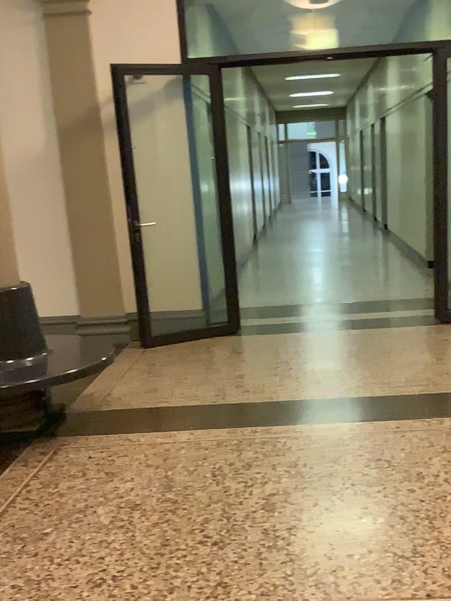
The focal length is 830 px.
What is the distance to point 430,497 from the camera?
11.6 ft

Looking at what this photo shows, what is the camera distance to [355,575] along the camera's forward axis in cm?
291

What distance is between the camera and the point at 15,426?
4.85m

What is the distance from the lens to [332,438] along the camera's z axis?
4383 millimetres

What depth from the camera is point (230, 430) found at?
464cm

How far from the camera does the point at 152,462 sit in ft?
13.9

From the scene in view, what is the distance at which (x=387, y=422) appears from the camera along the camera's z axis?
4.54 metres
